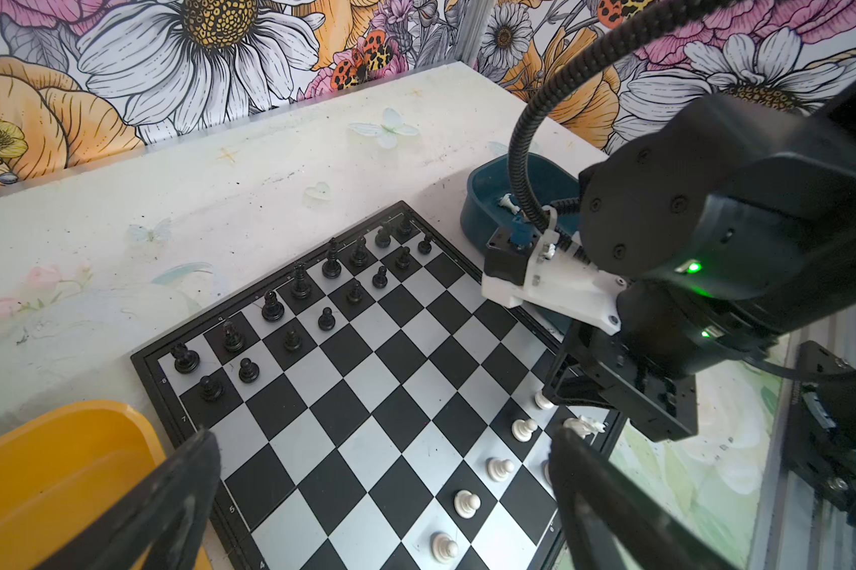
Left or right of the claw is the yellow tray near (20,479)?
Hmm, left.

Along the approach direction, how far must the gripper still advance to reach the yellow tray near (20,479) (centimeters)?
7.4 cm from the fingertips.

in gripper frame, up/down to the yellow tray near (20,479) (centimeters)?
The yellow tray near (20,479) is 12.5 cm down.

